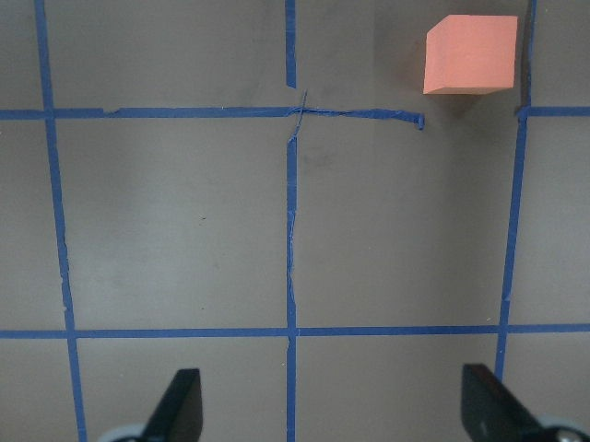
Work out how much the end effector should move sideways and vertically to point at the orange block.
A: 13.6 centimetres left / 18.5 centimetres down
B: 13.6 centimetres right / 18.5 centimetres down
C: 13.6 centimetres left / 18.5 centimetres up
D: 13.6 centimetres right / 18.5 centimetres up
D
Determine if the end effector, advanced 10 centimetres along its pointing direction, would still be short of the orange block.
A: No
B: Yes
B
